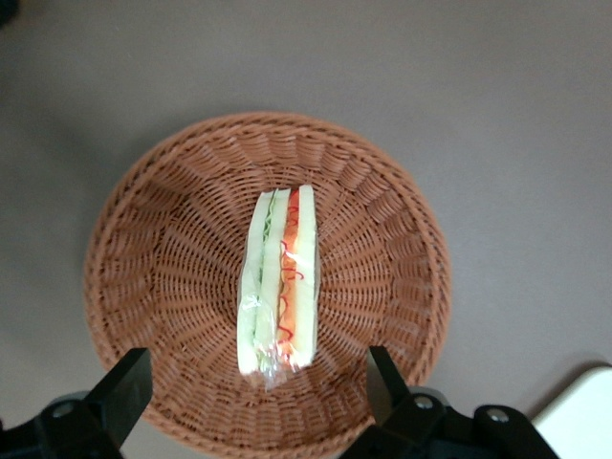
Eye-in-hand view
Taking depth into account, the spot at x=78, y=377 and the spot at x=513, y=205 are 44.9 cm apart.
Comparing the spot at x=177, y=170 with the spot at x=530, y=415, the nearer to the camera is the spot at x=177, y=170.
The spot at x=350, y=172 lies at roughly 31.0 cm from the camera.
